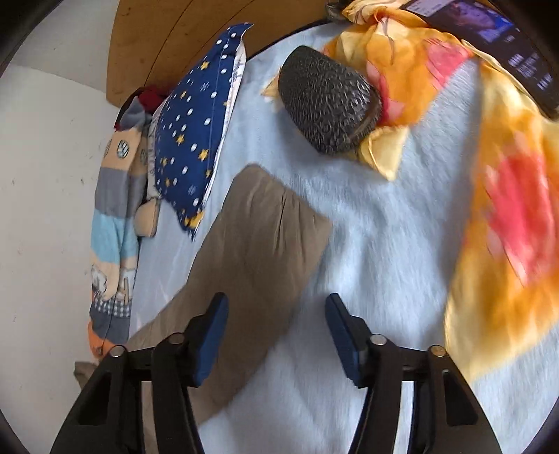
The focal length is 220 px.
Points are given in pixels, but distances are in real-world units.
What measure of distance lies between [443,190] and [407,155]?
3.1 centimetres

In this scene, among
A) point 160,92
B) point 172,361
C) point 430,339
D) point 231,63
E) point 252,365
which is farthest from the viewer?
point 160,92

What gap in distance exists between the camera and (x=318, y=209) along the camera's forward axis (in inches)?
6.15

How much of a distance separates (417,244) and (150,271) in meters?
0.544

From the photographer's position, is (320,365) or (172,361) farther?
(320,365)

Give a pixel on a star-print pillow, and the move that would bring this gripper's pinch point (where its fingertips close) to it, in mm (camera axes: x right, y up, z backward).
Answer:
[196, 133], offset (-116, 194, -141)

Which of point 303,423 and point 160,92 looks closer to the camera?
point 303,423

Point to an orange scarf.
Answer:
(489, 210)

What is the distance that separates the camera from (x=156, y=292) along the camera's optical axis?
392 mm

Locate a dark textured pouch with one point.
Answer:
[328, 105]

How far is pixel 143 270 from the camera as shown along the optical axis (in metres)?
0.521

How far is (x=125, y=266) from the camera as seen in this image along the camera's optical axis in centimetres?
52.2

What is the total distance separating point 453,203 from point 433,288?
0.048 m

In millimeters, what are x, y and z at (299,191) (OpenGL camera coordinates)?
(20, 42, -175)

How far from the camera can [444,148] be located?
8.9 centimetres

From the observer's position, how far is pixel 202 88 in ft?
0.833

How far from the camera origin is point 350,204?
0.137 metres

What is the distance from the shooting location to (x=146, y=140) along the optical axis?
0.471 meters

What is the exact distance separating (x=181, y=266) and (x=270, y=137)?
0.241 m

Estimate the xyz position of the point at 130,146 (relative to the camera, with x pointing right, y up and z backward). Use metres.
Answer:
(-0.373, 0.246, -0.423)
